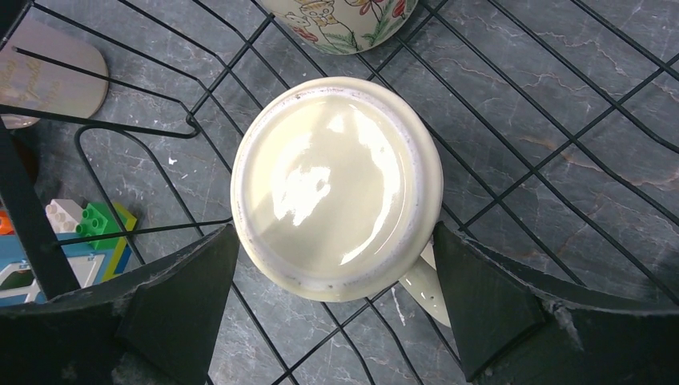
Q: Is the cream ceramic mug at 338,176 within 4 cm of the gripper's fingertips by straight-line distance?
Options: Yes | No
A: Yes
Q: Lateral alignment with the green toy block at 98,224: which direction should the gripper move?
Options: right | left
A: left
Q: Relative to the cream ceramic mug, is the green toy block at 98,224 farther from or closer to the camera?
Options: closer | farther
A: farther
